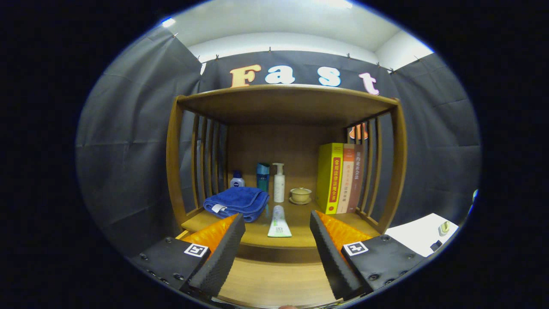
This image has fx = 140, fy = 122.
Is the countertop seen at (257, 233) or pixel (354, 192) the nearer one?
Going with the countertop seen at (257, 233).
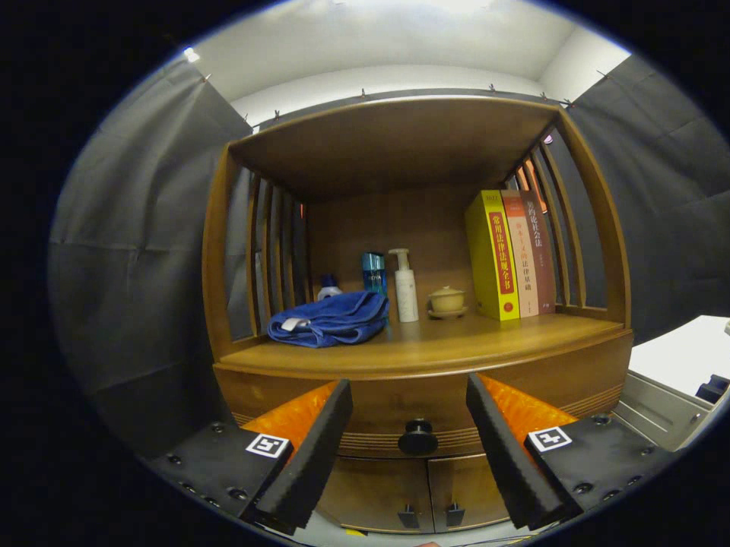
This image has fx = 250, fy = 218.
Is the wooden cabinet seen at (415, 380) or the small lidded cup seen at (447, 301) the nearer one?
Going with the wooden cabinet.
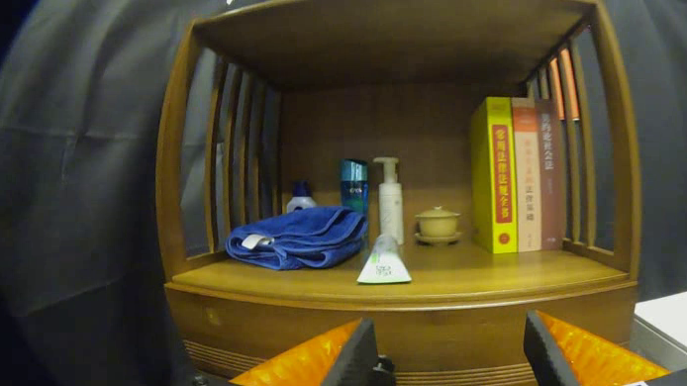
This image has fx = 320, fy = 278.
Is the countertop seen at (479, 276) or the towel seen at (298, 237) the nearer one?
Going with the countertop.
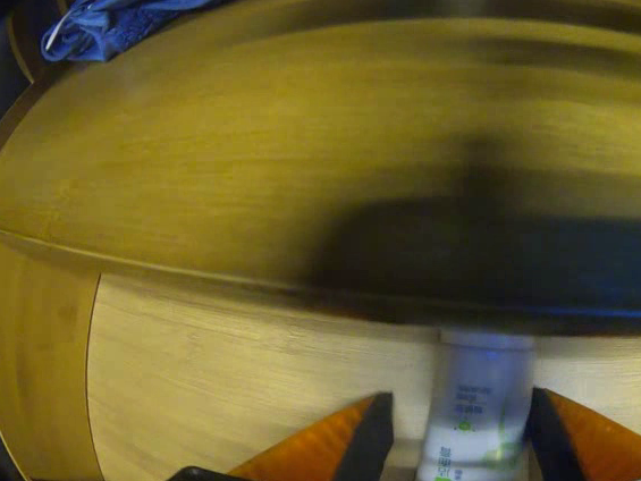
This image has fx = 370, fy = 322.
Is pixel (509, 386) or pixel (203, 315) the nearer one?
Going with pixel (509, 386).
